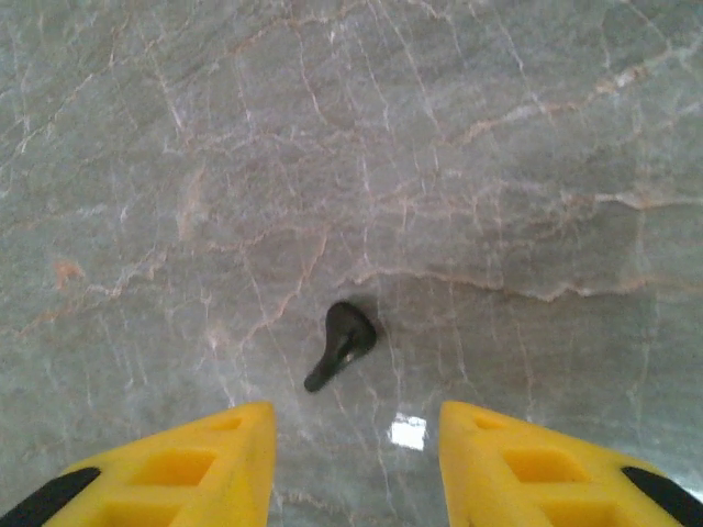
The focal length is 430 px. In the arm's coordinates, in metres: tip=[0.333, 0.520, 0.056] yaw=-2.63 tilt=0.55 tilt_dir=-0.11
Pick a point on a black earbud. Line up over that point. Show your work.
Black earbud: at (353, 337)
Where the gripper would land: (406, 370)
Error right in the image: about -0.013 m
Error up in the image: about 0.010 m
Image right, in the arm's axes = (cos(yaw), sin(yaw)) = (cos(-2.63), sin(-2.63)) = (-0.872, -0.490)
Image up, in the arm's axes = (-sin(yaw), cos(yaw)) = (0.490, -0.872)
Move = error right * image right + error up * image up = -0.013 * (-0.872, -0.490) + 0.010 * (0.490, -0.872) = (0.016, -0.002) m
Goal = tip + move = (0.333, 0.520) + (0.016, -0.002) = (0.349, 0.518) m
Distance to move = sqrt(0.016^2 + (-0.002)^2) = 0.016 m
Already lined up (within 0.02 m)? 0.016 < 0.02, so yes
